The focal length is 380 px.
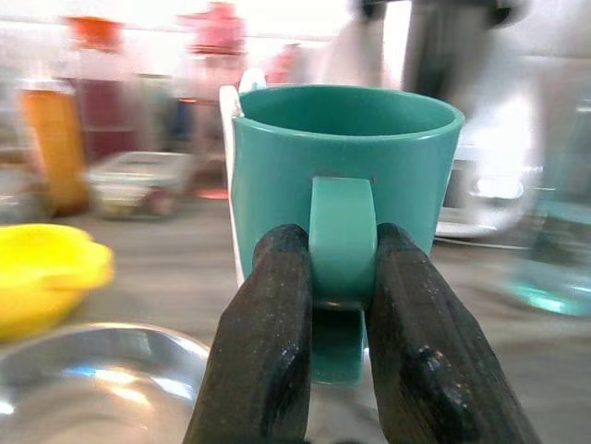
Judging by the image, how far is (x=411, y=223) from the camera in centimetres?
11.8

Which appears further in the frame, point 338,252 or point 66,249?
point 66,249

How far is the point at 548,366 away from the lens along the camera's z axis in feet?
0.875

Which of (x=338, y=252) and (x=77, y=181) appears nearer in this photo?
(x=338, y=252)

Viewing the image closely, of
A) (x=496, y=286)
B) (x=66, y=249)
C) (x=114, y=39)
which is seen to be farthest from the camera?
(x=114, y=39)

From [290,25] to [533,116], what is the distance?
1.392ft

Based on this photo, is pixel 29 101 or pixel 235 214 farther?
pixel 29 101

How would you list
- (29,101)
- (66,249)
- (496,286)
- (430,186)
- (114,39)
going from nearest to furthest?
(430,186)
(66,249)
(496,286)
(29,101)
(114,39)

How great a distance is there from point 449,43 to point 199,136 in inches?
14.02

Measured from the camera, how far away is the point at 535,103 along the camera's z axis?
481mm

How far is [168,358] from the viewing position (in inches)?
8.53

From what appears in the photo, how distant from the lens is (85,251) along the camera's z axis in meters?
0.278

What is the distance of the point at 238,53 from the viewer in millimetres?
520

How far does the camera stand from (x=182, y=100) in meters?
0.647

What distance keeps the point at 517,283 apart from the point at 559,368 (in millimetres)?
92

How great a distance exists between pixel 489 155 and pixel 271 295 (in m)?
0.470

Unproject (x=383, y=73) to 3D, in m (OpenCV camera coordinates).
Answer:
(0.115, -0.186, 0.491)

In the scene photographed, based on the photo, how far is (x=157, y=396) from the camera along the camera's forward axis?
20.4 centimetres

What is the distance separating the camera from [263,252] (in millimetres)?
81

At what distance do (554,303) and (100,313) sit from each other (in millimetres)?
379

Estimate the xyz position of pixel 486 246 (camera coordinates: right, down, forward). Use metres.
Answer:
(0.229, 0.038, 0.448)

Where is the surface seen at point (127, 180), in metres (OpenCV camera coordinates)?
(-0.202, -0.041, 0.447)
